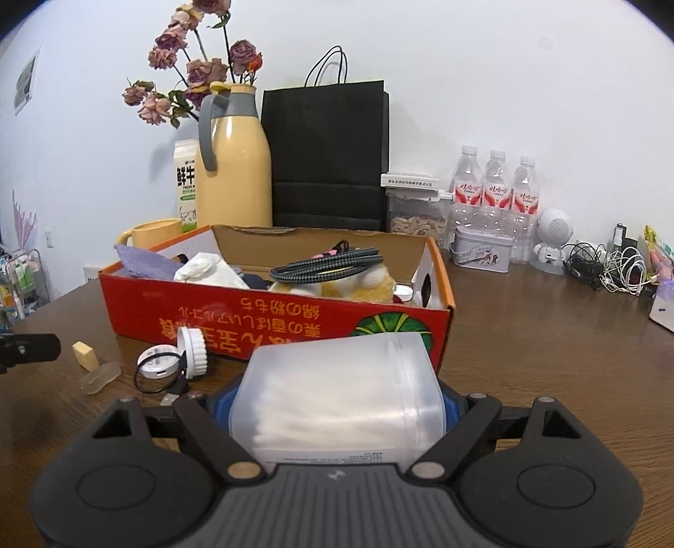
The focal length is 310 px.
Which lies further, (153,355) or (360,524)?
(153,355)

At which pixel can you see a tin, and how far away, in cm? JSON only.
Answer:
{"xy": [482, 249], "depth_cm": 50.2}

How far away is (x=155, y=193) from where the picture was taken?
0.793 meters

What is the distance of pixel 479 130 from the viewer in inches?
20.97

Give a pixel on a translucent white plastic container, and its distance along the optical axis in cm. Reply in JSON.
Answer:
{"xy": [337, 396], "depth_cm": 10.1}

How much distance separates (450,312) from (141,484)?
0.190 m

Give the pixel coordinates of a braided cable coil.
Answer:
(329, 264)

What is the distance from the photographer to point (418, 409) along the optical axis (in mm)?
95

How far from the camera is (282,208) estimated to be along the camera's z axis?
0.598 m

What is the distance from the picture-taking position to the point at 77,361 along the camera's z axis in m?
0.229

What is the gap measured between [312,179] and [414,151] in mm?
228

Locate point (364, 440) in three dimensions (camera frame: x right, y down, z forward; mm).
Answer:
(8, 42, 91)

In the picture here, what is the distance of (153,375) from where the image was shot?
22.1cm

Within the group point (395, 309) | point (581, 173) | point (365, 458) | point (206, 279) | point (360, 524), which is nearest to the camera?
point (360, 524)

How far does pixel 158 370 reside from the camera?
22.2 centimetres

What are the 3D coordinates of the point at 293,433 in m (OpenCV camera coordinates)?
(-0.014, 0.040, 0.091)

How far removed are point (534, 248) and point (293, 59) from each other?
0.685 metres

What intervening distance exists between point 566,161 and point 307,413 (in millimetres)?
735

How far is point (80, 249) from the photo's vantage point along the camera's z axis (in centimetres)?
99.0

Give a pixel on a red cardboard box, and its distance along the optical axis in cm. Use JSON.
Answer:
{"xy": [270, 314], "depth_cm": 21.9}

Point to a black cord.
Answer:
(177, 358)

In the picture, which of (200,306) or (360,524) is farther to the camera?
(200,306)
